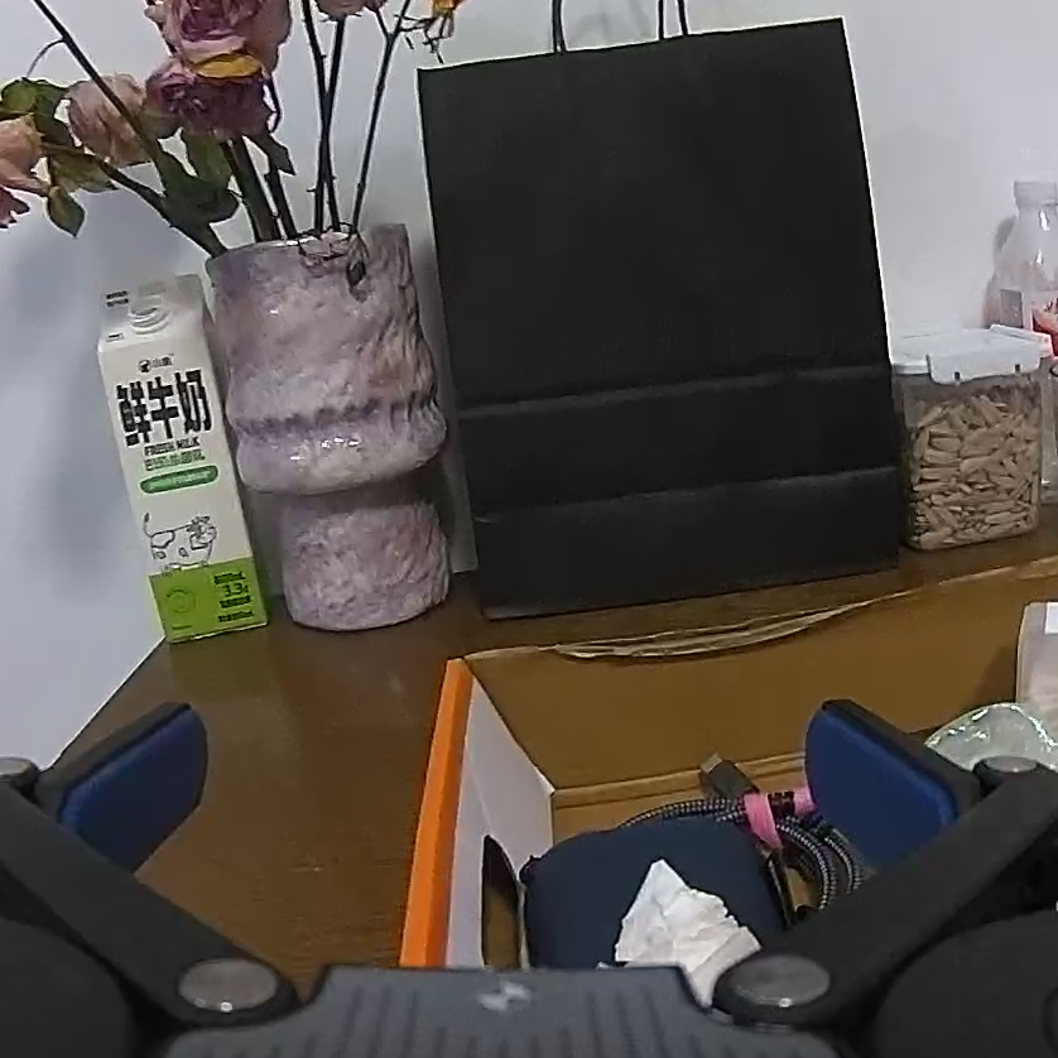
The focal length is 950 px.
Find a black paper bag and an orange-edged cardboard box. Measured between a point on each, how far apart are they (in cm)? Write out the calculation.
Black paper bag: at (658, 260), depth ≈ 52.3 cm
Orange-edged cardboard box: at (553, 739), depth ≈ 35.5 cm
Gap in the image plane ≈ 23.4 cm
Depth gap = 52.3 - 35.5 = 16.8 cm
Straight-line distance = √(gap in the image plane² + depth gap²) = √(23.4² + 16.8²) = 28.8 cm
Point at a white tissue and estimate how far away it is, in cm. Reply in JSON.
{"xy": [673, 922], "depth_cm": 19.4}
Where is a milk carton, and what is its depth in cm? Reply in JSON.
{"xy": [153, 357], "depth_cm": 56.5}
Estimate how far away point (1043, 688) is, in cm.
29.6
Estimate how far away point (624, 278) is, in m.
0.53
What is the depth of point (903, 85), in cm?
58.5
